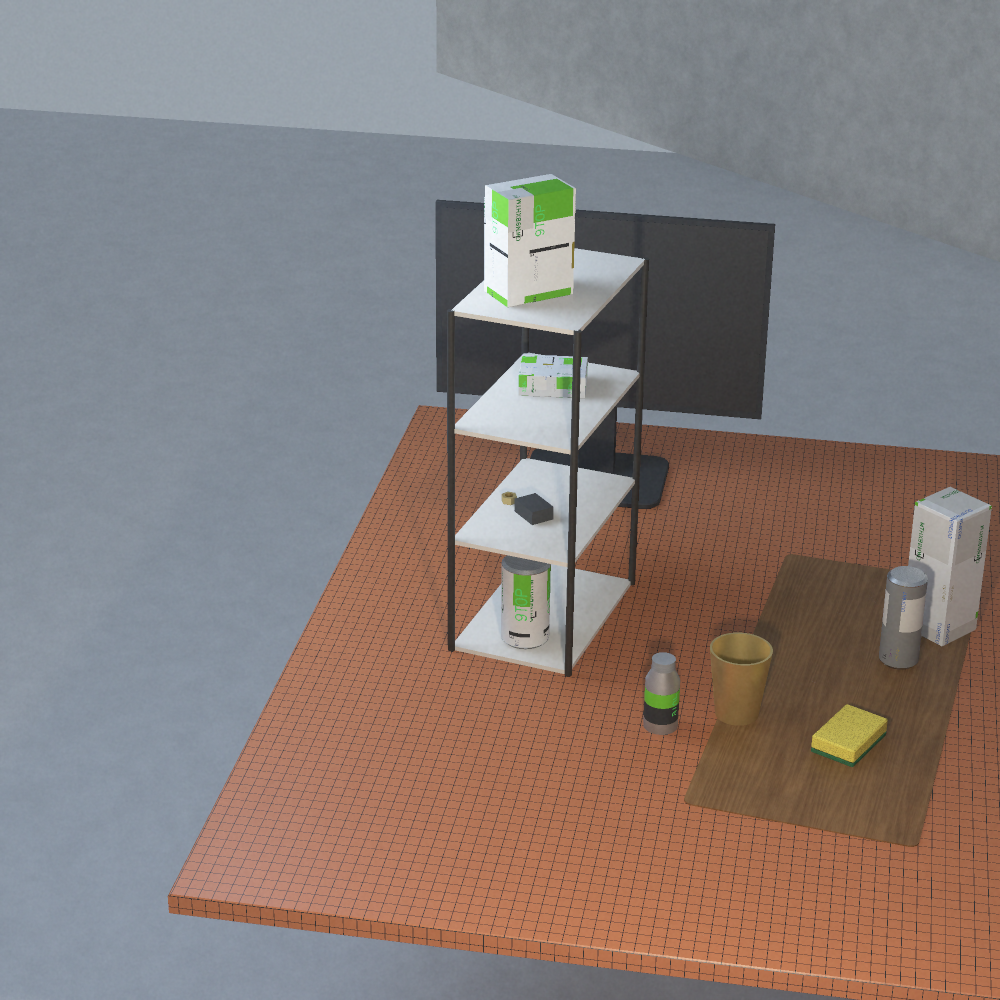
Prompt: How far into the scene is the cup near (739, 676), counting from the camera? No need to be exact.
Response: 274 centimeters

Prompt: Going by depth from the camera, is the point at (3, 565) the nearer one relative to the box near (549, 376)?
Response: Nope

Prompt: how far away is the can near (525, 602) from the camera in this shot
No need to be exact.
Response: 290 centimeters

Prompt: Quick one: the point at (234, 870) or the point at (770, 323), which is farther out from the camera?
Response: The point at (770, 323)

